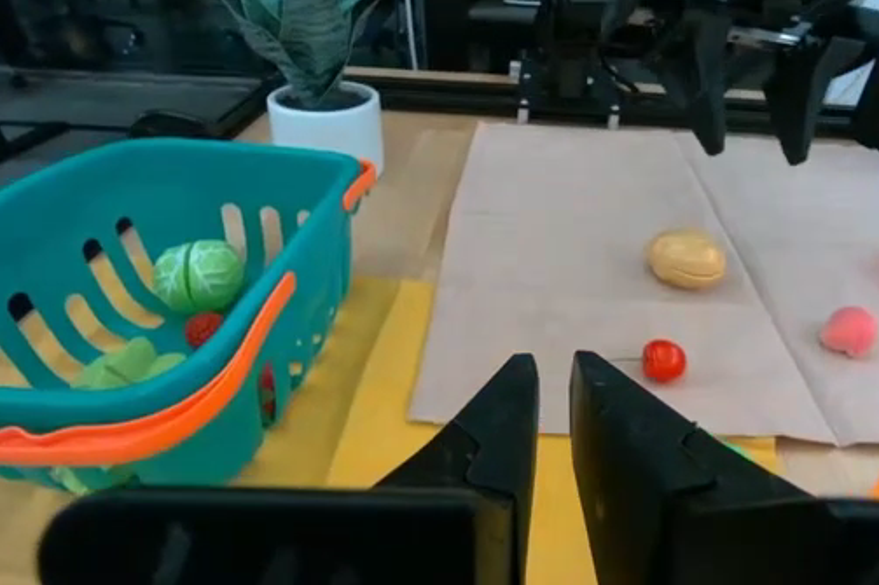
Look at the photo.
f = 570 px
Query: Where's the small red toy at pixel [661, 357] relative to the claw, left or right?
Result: right
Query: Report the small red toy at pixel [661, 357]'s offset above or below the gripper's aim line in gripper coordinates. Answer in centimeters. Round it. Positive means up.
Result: -10
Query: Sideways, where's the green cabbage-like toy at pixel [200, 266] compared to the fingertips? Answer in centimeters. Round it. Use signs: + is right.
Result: -19
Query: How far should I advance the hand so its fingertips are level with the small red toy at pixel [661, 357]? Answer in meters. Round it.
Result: 0.19
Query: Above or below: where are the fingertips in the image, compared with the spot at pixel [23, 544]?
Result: above
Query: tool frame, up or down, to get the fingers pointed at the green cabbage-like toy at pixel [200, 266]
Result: down
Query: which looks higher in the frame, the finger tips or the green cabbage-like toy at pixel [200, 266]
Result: the green cabbage-like toy at pixel [200, 266]
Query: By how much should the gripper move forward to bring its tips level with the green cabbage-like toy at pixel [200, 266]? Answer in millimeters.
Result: 224
